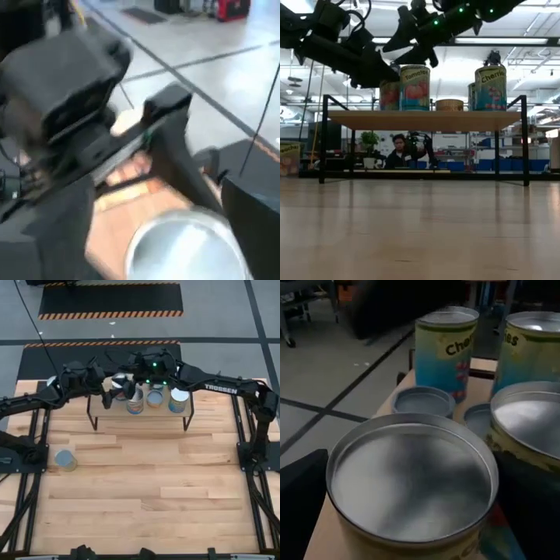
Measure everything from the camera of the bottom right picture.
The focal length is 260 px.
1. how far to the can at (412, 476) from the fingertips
About 0.009 m.
